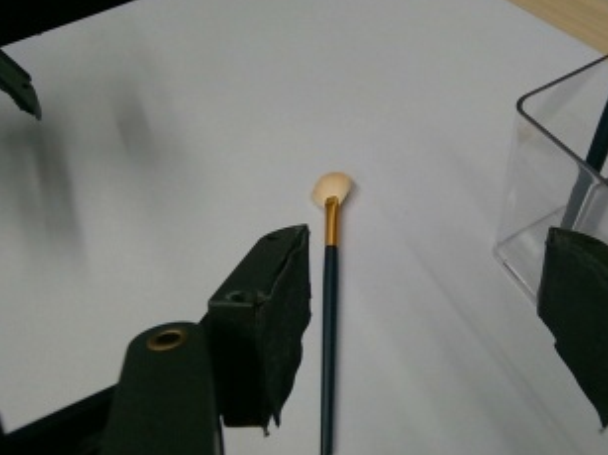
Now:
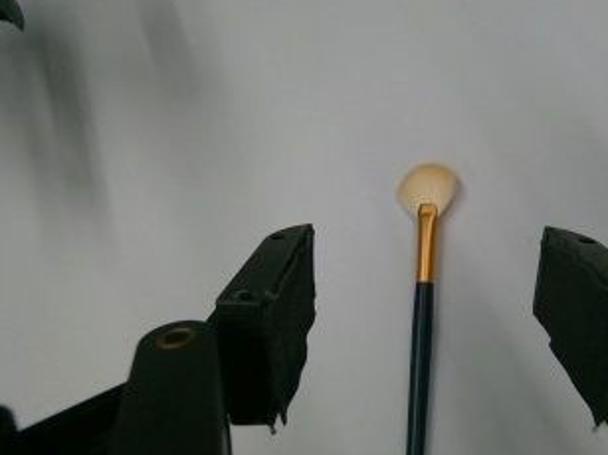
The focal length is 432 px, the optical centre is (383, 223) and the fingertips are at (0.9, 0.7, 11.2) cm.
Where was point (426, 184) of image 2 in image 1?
[330, 184]
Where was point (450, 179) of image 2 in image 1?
[347, 180]
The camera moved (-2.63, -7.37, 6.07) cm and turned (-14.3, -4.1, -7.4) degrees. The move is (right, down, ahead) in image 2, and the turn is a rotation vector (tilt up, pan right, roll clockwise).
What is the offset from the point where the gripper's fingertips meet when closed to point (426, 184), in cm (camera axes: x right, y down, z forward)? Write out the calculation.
In image 1: (330, 184)
Lens distortion: small
Corrected for the turn = (330, 184) rotated by (14.3, 4.1, 7.4) degrees = (372, 66)
Parallax in y = 66 − 184 = -118 px
Pixels from centre = 66 − 223 = -157 px
Depth = (focal length × move down − pixels from centre × move ahead) ÷ parallax = (432 × (-7.37) − (-157) × 6.07) ÷ (-118) = (-3183.84 − (-952.99)) ÷ (-118) = -2230.85 ÷ (-118) = 18.9 cm
Right of the camera = (x − centre x) × depth ÷ focal length = (426 − 383) × 18.9 ÷ 432 = 1.9 cm
Down from the camera = (y − centre y) × depth ÷ focal length = (184 − 223) × 18.9 ÷ 432 = -1.7 cm
From the fingertips = (right, down, depth) − fingertips = (1.9, -1.7, 18.9) − (0.9, 0.7, 11.2) = (1.0, -2.4, 7.7) cm
Between the fingers? no
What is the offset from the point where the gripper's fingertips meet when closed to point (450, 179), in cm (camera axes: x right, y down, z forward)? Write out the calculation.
In image 1: (347, 180)
Lens distortion: small
Corrected for the turn = (347, 180) rotated by (14.3, 4.1, 7.4) degrees = (390, 64)
Parallax in y = 64 − 179 = -115 px
Pixels from centre = 64 − 223 = -159 px
Depth = (focal length × move down − pixels from centre × move ahead) ÷ parallax = (432 × (-7.37) − (-159) × 6.07) ÷ (-115) = (-3183.84 − (-965.13)) ÷ (-115) = -2218.71 ÷ (-115) = 19.3 cm
Right of the camera = (x − centre x) × depth ÷ focal length = (450 − 383) × 19.3 ÷ 432 = 3.0 cm
Down from the camera = (y − centre y) × depth ÷ focal length = (179 − 223) × 19.3 ÷ 432 = -2.0 cm
From the fingertips = (right, down, depth) − fingertips = (3.0, -2.0, 19.3) − (0.9, 0.7, 11.2) = (2.1, -2.7, 8.1) cm
Between the fingers? no
